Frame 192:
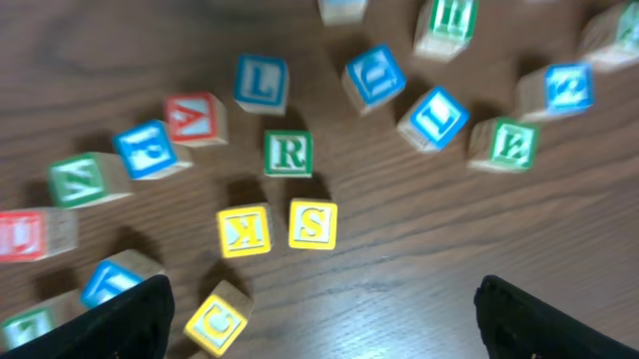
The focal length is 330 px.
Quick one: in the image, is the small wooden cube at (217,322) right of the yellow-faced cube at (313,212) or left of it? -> left
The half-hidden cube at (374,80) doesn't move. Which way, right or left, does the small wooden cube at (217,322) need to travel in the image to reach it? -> right
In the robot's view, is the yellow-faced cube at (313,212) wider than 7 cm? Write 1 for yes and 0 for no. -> 0
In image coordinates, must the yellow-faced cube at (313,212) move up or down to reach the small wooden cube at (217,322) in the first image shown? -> down
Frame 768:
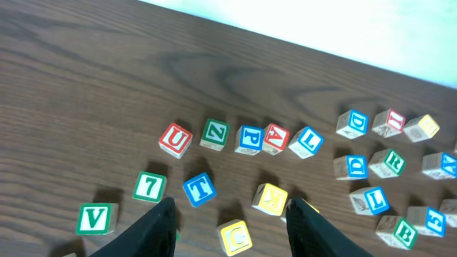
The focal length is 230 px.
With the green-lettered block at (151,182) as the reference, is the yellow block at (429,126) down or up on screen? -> up
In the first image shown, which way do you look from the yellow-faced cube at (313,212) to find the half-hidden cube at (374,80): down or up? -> up
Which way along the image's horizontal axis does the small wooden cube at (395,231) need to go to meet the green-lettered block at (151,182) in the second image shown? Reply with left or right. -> left
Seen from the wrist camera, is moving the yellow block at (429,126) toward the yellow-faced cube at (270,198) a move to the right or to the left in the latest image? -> left
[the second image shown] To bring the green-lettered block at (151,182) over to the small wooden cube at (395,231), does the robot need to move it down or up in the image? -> down
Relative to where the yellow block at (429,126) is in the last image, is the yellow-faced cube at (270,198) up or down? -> down
